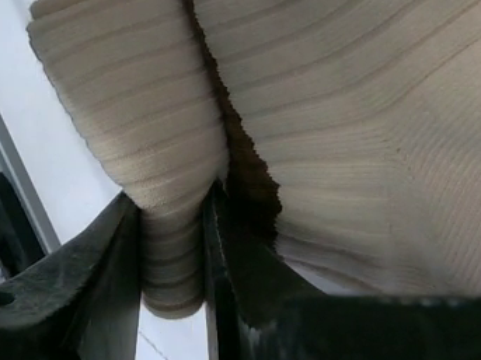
<question>Should the end effector go left or right so it's aligned with the long ribbed beige sock at pixel (x=414, y=20)? Reply in plain English.</question>
<answer>For the long ribbed beige sock at pixel (x=414, y=20), it's right.</answer>
